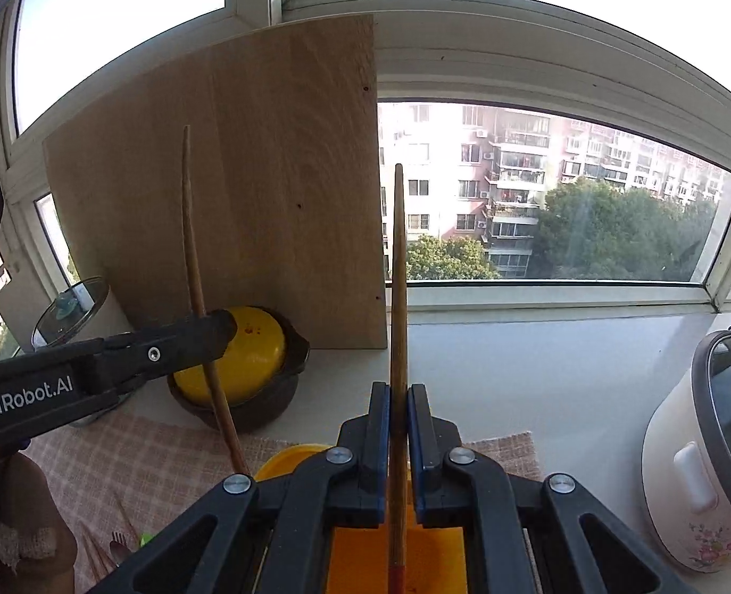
Is the spot at (438, 271) nearer the camera than the spot at (252, 286), or is it the reverse?
The spot at (252, 286)
What's the spatial distance between the spot at (625, 104) and the spot at (506, 384) in millimetres?
396 mm
The spot at (178, 75) — depth in millimetres?
259 mm
What's the camera's distance to the spot at (383, 222) in millimetres?
355 mm
